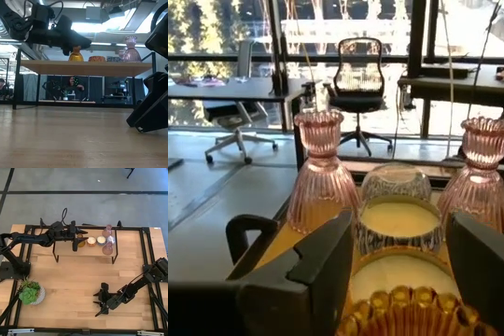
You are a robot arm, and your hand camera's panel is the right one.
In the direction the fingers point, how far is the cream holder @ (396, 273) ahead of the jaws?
Roughly 3.8 centimeters.
